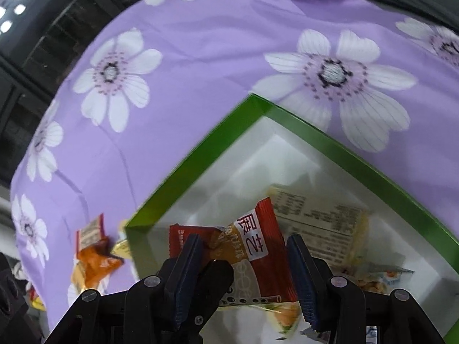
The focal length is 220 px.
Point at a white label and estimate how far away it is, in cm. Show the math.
Position in the image: (248, 224)
Endpoints: (243, 216), (261, 257)
Size in the image = √((261 - 243)² + (257 - 216)²) = 45 px
Physical size ≈ 2.7 cm
Depth = focal length · physical size / size in the image = 220 · 2.7 / 45 = 13.2 cm
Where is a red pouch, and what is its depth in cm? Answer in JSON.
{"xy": [252, 244], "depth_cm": 12.4}
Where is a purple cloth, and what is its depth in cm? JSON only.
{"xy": [422, 104], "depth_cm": 19.3}
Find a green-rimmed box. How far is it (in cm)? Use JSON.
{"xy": [260, 146], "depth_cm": 26.0}
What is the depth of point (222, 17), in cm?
36.3
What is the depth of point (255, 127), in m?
0.237
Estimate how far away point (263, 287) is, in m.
0.117
